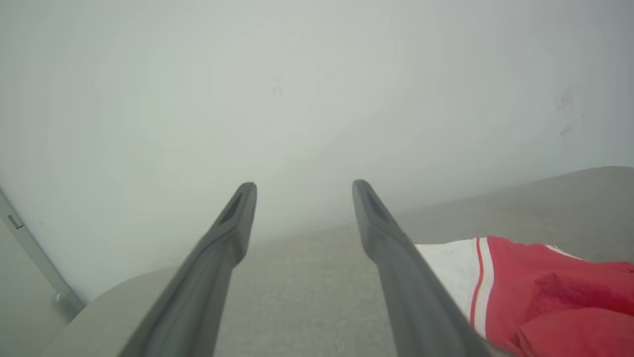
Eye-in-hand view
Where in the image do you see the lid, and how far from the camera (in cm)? no lid in view
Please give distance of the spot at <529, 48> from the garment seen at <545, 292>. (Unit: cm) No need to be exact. 62
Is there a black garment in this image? no
